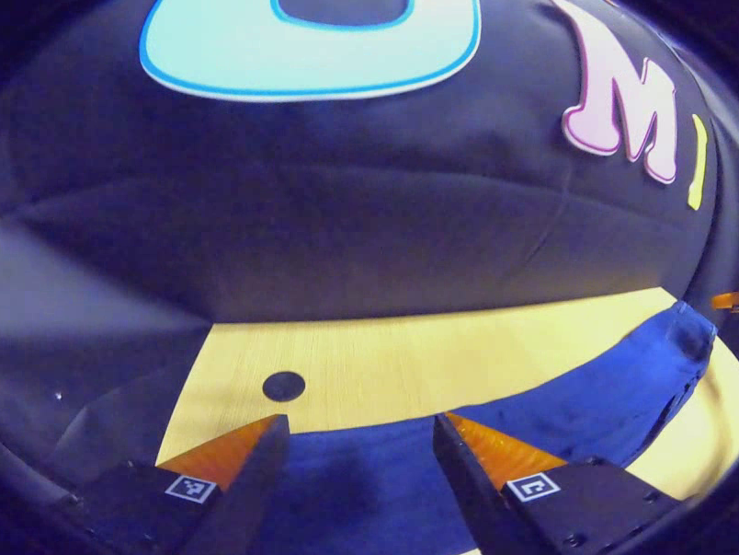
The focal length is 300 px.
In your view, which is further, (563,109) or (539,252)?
(539,252)

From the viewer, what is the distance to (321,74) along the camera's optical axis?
0.138 meters

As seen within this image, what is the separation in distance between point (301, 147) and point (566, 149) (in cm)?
22.7

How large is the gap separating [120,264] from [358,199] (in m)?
0.234

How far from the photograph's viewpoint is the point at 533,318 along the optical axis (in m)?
0.356

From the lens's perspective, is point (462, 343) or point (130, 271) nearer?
point (130, 271)

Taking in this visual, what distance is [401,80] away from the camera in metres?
0.149

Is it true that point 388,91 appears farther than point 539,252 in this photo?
No

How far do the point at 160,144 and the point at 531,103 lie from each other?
0.907 feet

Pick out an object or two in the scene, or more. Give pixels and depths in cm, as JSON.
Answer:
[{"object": "wooden counter", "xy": [381, 356], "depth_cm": 28.7}, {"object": "jeans", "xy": [509, 422], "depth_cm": 21.0}]

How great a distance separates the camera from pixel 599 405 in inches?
8.35

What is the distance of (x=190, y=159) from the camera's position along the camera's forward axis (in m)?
0.163

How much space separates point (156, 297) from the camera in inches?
9.71

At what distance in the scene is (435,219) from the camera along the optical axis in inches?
9.50

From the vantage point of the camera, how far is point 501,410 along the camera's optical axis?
224 millimetres

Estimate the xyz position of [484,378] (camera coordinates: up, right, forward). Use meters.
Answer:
(-0.113, 0.116, 0.262)

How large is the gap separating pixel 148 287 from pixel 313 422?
21.8 cm

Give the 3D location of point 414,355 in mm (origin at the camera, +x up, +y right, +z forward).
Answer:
(-91, 47, 290)
